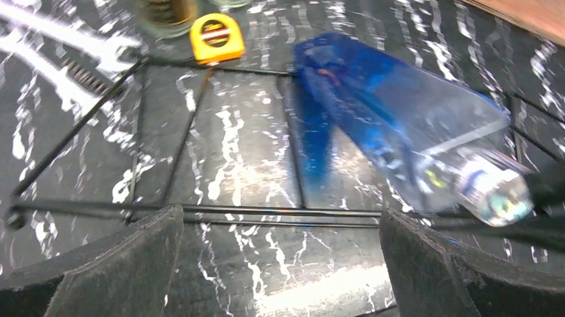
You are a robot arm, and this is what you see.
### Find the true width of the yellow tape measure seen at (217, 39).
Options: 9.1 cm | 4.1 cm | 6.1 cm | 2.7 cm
6.1 cm

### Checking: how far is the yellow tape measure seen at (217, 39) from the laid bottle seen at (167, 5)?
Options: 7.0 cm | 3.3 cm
7.0 cm

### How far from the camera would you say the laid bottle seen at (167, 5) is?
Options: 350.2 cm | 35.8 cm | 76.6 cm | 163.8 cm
35.8 cm

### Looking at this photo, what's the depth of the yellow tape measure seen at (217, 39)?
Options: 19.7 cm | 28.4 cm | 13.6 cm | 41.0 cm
41.0 cm

